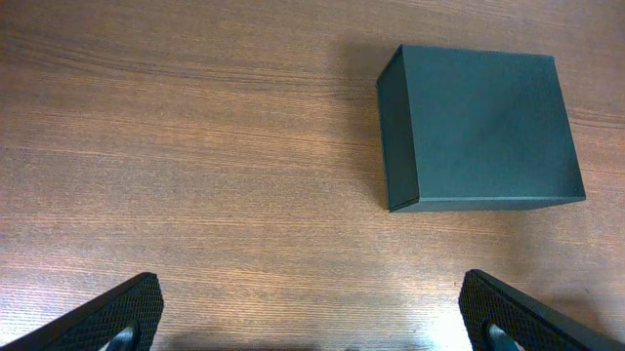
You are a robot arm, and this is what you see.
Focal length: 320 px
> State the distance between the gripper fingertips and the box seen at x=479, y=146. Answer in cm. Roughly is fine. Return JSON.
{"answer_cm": 31}
